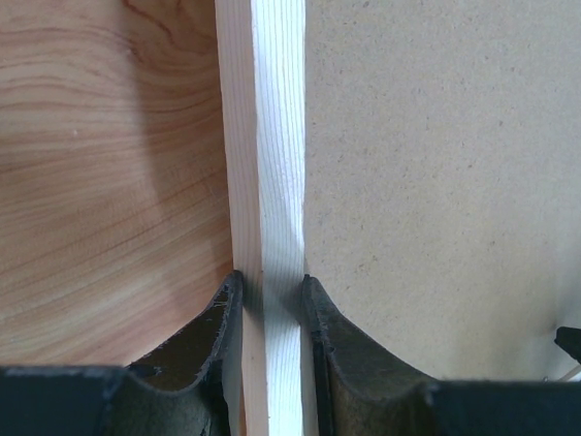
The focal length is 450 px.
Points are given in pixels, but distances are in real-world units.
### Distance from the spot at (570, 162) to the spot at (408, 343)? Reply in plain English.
The actual distance between the spot at (408, 343) and the spot at (570, 162) is close to 14.2 cm.

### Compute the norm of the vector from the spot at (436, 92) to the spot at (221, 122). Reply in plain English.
The Euclidean distance from the spot at (436, 92) to the spot at (221, 122) measures 8.9 cm.

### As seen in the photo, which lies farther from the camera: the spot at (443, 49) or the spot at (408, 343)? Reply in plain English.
Comparing the spot at (443, 49) with the spot at (408, 343), the object at greater depth is the spot at (408, 343).

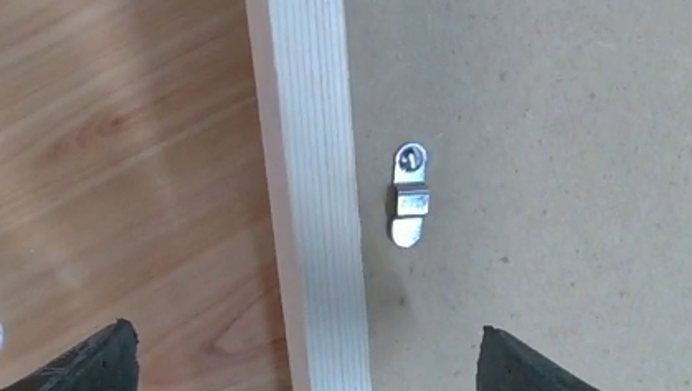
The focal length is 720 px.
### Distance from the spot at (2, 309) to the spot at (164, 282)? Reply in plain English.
The actual distance between the spot at (164, 282) and the spot at (2, 309) is close to 4.2 cm.

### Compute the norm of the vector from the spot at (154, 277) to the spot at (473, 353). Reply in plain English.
The Euclidean distance from the spot at (154, 277) to the spot at (473, 353) measures 9.0 cm.

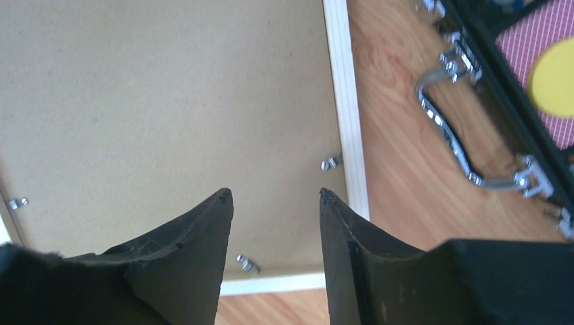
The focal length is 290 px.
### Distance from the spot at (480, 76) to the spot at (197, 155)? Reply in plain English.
The actual distance between the spot at (197, 155) and the spot at (480, 76) is close to 21.3 cm.

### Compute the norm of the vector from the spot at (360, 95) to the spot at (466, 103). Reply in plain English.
The Euclidean distance from the spot at (360, 95) to the spot at (466, 103) measures 7.9 cm.

